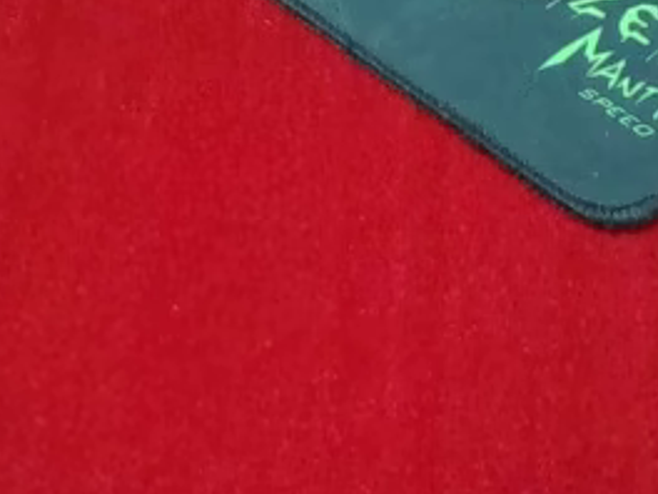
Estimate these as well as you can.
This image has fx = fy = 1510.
<question>Estimate the true distance between the surface at (x=584, y=66) and the surface at (x=390, y=153). I need it in centimeters.</question>
<answer>6.1</answer>
<question>Tell me how far into the scene the surface at (x=342, y=135) sits, measured from the camera. I need it in centimeters.</question>
<answer>41.6</answer>
<question>What's the range from the camera to the surface at (x=1, y=330) (centimeters)?</question>
<answer>38.9</answer>
<question>Checking: how far is the surface at (x=188, y=48) from my camera right now (centimeters)?</question>
<answer>43.3</answer>
